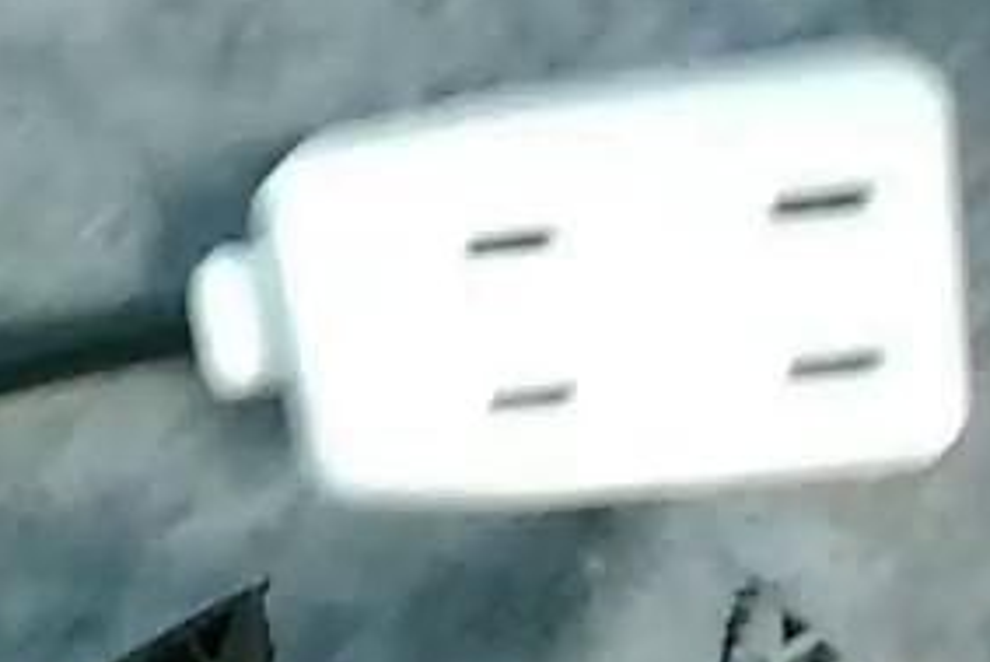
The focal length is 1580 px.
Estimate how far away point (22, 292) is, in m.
0.16
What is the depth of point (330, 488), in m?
0.16
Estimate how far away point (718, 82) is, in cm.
13.7
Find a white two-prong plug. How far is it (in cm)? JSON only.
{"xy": [638, 285], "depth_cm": 14.1}
